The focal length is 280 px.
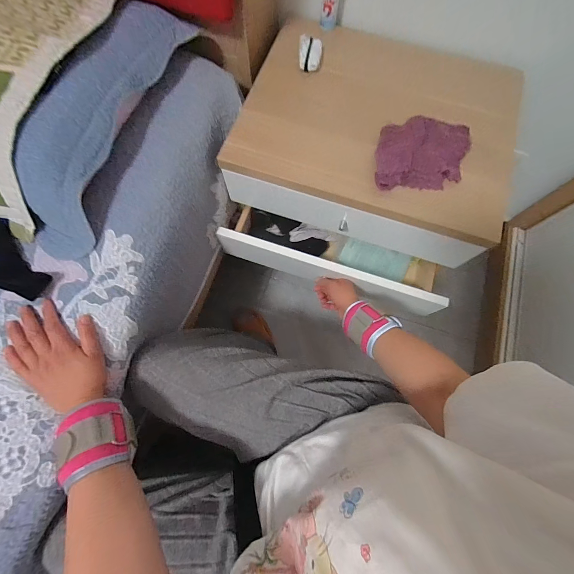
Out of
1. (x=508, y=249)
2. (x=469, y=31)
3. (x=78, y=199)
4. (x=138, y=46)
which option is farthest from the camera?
(x=508, y=249)

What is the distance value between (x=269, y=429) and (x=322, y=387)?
10.3 centimetres

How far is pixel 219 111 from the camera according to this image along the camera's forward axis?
512 mm

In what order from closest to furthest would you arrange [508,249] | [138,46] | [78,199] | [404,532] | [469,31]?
[404,532] < [78,199] < [138,46] < [469,31] < [508,249]

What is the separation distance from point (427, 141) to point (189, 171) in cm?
40.8

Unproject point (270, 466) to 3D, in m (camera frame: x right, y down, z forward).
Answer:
(-0.023, 0.249, 0.391)

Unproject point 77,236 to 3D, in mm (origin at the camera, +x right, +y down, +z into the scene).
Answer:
(-305, -74, 411)

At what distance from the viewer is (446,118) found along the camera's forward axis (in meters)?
0.50

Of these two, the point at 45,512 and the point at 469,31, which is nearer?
the point at 45,512

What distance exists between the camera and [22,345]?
383 mm

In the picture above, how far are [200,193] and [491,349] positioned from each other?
0.93 meters

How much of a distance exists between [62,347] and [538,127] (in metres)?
1.20

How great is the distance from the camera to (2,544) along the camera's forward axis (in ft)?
1.12

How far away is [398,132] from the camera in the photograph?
469 millimetres

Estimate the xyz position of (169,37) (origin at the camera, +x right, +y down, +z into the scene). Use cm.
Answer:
(-19.3, -40.9, 46.3)

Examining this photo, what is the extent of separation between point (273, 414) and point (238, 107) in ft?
1.79

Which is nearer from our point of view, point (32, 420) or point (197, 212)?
point (32, 420)

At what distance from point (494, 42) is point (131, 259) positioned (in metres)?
0.76

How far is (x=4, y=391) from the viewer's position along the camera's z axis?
1.229 feet

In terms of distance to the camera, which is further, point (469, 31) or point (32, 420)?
point (469, 31)

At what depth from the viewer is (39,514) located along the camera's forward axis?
0.37 m

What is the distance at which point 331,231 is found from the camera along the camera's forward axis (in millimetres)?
646

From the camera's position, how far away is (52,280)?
0.41 meters
